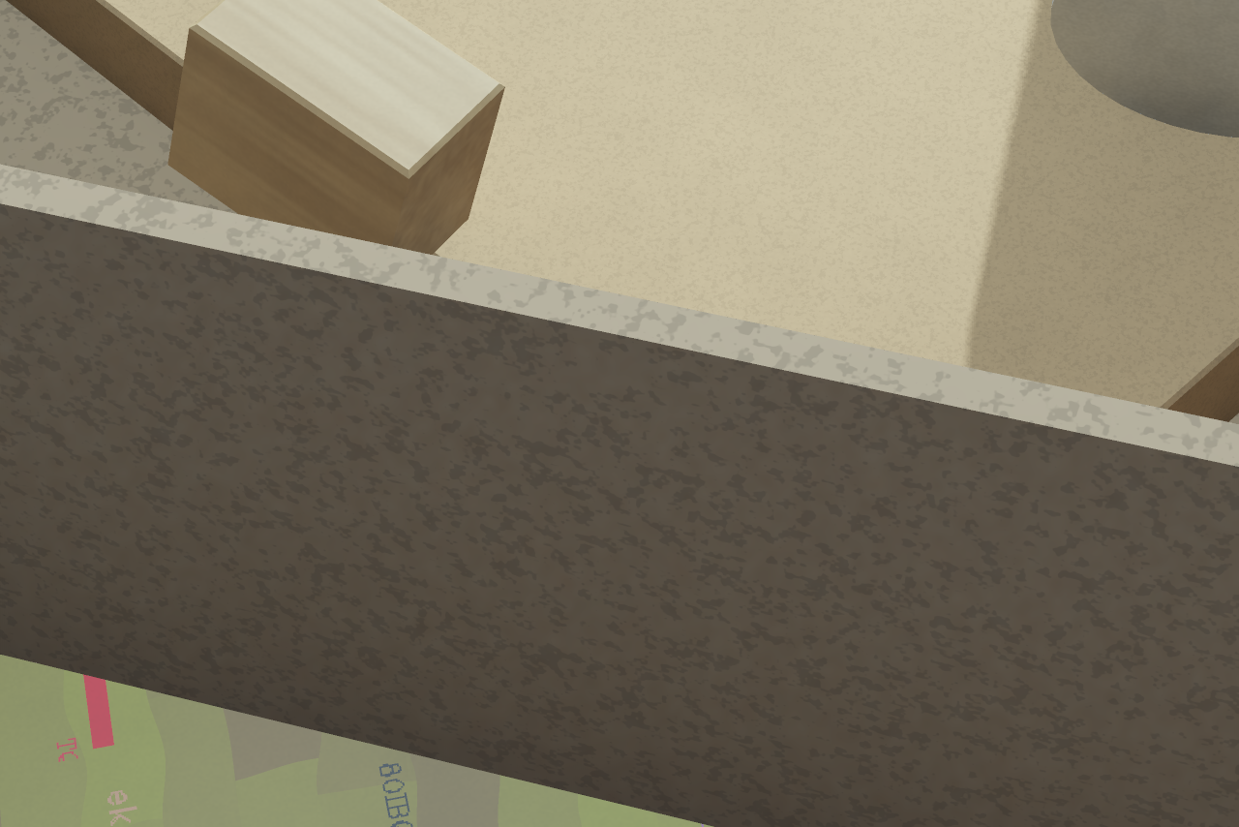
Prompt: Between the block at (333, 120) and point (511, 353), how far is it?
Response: The distance of point (511, 353) from the block at (333, 120) is about 9.1cm.

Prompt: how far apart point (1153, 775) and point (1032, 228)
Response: Measured point to point, point (1153, 775) and point (1032, 228) are 12.5cm apart.

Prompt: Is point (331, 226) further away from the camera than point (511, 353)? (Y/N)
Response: Y.

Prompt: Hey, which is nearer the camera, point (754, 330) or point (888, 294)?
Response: Of point (754, 330) and point (888, 294), the lower depth value goes to point (754, 330).

